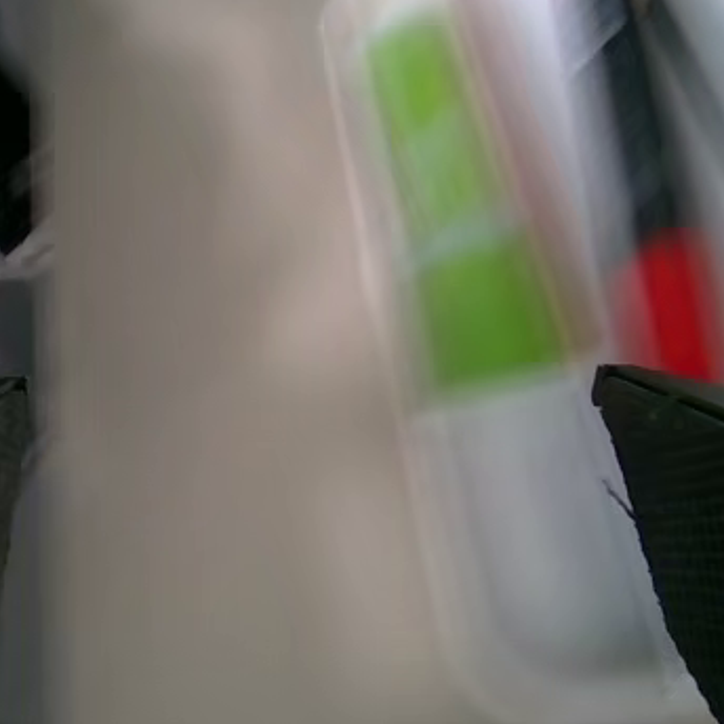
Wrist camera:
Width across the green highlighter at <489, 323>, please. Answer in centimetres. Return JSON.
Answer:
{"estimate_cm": 2.6}
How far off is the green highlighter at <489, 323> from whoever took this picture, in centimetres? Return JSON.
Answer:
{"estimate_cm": 18.1}
